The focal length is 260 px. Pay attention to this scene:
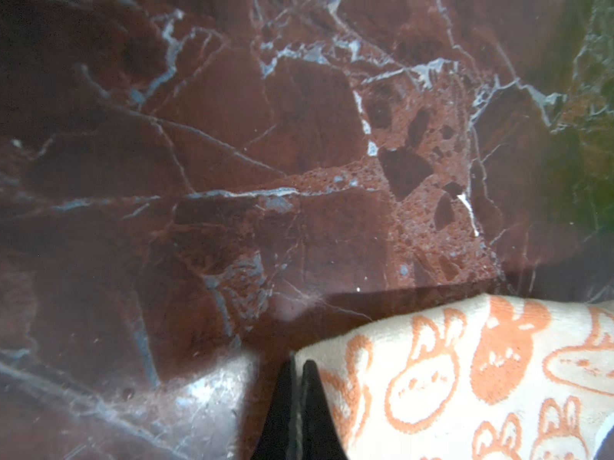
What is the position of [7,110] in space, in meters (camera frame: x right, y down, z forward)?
(-0.091, -0.034, 0.076)

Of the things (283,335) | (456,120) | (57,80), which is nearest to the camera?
(57,80)

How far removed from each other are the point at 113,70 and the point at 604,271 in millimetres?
319

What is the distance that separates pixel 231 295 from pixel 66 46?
0.094m

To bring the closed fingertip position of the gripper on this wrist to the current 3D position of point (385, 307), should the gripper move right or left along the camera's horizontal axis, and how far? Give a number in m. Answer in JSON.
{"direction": "right", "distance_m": 0.043}

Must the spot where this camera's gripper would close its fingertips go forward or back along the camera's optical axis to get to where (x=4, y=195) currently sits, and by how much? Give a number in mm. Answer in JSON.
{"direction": "back", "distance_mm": 17}

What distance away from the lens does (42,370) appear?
0.085 meters

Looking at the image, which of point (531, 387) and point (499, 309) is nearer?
point (499, 309)

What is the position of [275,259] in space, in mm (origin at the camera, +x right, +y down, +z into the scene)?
(-14, 12, 110)

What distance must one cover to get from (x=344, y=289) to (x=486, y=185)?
3.94 inches

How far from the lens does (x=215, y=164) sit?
9.7 cm

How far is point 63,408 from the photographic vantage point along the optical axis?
3.49 inches

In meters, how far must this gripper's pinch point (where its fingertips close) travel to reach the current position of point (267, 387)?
0.029

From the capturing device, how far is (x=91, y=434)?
0.093 meters

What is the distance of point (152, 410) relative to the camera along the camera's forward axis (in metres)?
0.099

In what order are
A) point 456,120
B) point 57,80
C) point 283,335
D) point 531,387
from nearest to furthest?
point 57,80 < point 283,335 < point 456,120 < point 531,387

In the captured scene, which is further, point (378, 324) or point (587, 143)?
point (587, 143)

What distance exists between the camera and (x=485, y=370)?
5.97 inches

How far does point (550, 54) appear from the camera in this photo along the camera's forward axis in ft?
0.507

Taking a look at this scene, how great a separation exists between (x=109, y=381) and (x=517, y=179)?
22.1 centimetres

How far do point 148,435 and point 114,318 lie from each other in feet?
0.152

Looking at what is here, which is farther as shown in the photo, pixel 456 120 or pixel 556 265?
pixel 556 265

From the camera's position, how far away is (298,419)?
0.070 meters

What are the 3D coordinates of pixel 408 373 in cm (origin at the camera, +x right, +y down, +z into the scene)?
(5.0, 6.7, 13.1)

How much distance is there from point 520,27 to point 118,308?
0.231m

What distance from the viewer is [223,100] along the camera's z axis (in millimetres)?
96

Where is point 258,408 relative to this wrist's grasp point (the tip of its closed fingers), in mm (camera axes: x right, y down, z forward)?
(-18, 23, 20)
